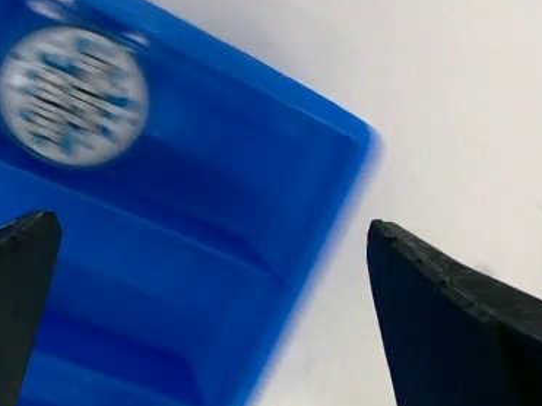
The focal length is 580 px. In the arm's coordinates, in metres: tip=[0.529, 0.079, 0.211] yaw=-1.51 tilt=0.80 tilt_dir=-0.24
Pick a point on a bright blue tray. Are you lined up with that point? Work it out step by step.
Bright blue tray: pixel (195, 232)
Spot straight below the gripper: (126, 154)
Gap right in the picture ≈ 0.037 m
Gap up in the picture ≈ -0.046 m
Picture right, in the arm's axes = (cos(yaw), sin(yaw)) = (cos(-1.51), sin(-1.51)) = (0.061, -0.998)
Picture up, in the arm's axes = (-sin(yaw), cos(yaw)) = (0.998, 0.061)
Move = gap right × picture right + gap up × picture up = 0.037 × (0.061, -0.998) + (-0.046) × (0.998, 0.061) = (-0.044, -0.040) m
New position = tip + move = (0.529, 0.079) + (-0.044, -0.040) = (0.485, 0.039) m
Distance to move = √((-0.044)² + (-0.040)²) = 0.059 m
Lined up (within 0.02 m)? 0.059 ≥ 0.02, so no
